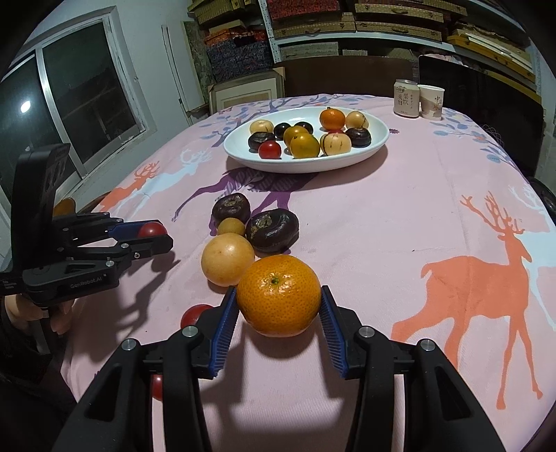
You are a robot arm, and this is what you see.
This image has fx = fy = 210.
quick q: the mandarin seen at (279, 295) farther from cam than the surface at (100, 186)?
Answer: No
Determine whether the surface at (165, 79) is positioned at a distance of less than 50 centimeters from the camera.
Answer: No
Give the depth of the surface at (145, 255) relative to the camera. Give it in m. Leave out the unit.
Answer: 0.156
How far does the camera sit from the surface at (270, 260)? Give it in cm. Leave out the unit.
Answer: 11.6
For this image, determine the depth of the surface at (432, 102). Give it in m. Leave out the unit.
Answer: 0.327
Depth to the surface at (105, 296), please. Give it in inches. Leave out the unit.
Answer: 7.3
